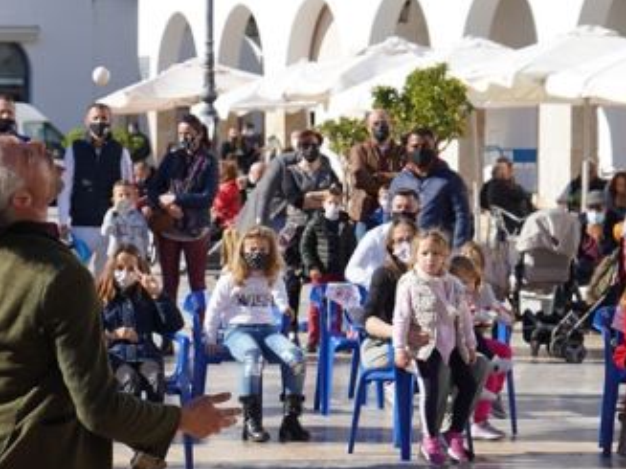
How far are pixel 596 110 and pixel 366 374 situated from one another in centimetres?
1838

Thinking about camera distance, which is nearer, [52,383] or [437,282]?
[52,383]

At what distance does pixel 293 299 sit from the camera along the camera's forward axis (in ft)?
63.6

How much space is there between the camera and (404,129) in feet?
86.1

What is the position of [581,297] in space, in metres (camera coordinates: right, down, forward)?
(2.02, 0.48, 19.40)

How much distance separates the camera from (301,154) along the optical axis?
19.4 metres

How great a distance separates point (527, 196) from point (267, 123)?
16.7 m

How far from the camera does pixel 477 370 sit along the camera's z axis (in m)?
12.8

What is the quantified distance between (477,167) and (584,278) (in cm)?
1044

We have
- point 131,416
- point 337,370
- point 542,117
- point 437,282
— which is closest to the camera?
point 131,416

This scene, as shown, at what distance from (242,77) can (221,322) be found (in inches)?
943

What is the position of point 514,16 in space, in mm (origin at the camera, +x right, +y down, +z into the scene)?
(2786, -3026, 35565)

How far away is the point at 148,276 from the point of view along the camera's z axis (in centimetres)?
1287

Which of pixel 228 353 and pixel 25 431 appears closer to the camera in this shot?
pixel 25 431

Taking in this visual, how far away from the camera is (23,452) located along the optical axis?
606 centimetres

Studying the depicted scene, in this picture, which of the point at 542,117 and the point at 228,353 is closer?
the point at 228,353

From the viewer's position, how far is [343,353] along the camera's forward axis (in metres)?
16.9

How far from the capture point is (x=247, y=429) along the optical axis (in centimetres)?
1333

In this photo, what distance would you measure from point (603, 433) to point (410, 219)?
2.61 m

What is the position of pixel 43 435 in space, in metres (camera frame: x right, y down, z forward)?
(-0.64, 0.48, 6.08)

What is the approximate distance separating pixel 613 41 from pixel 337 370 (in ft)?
31.8

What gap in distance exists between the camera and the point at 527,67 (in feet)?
81.0

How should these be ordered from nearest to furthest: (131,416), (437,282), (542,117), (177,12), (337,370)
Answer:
(131,416) < (437,282) < (337,370) < (542,117) < (177,12)
